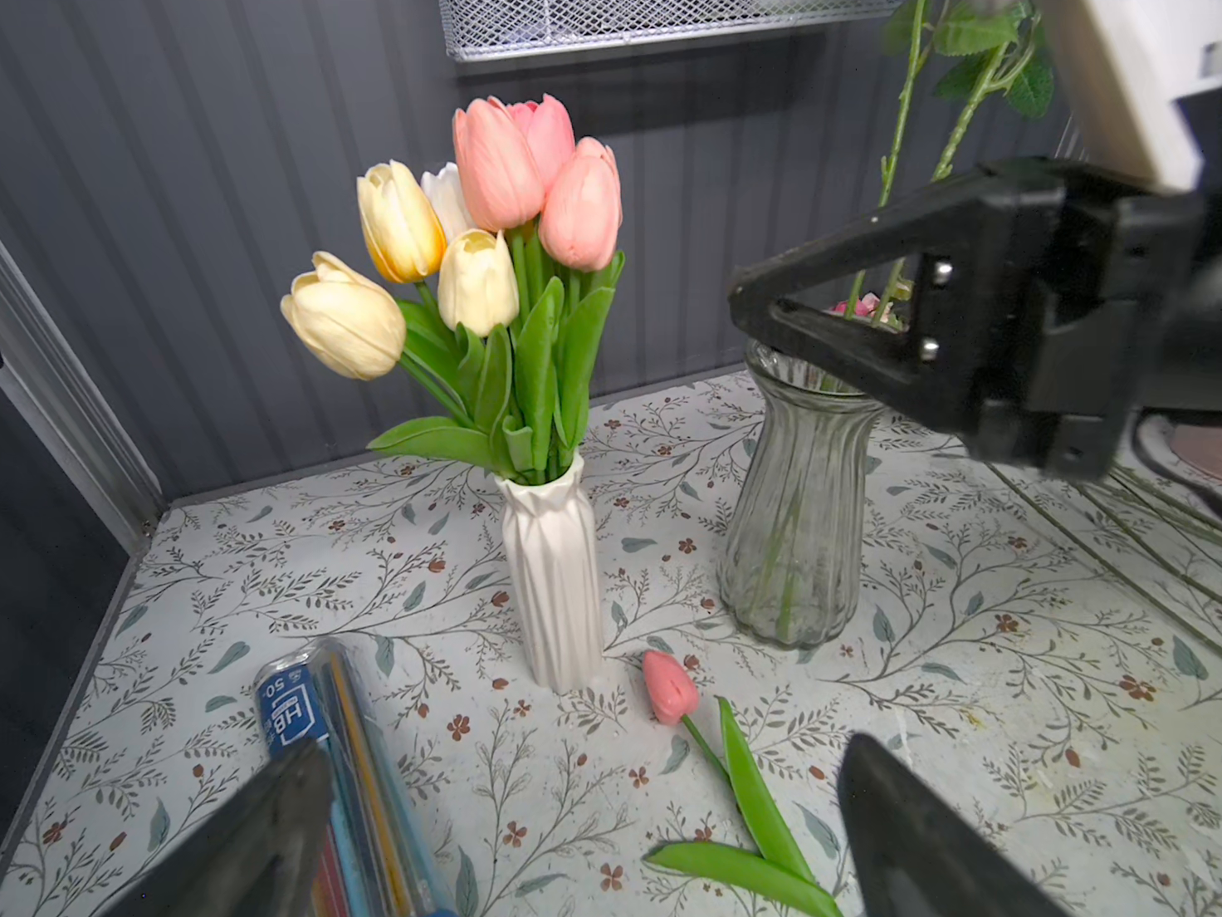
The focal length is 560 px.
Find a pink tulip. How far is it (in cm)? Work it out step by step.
Pixel: (581, 219)
Edges: (547, 196), (621, 211)
Apparent size = √((621 - 547)² + (211 - 196)²) = 76 px
Real size ≈ 3.0 cm
Depth = focal length × real size / apparent size = 560 × 3.0 / 76 = 22.1 cm
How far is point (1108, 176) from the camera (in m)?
0.133
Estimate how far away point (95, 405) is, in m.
0.548
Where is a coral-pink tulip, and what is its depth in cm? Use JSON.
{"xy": [675, 697], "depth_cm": 36.5}
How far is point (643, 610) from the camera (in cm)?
45.8
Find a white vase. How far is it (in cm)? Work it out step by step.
Pixel: (548, 520)
Edges: (512, 582), (597, 568)
Apparent size = √((597 - 512)² + (582 - 568)²) = 86 px
Real size ≈ 5.3 cm
Depth = focal length × real size / apparent size = 560 × 5.3 / 86 = 34.5 cm
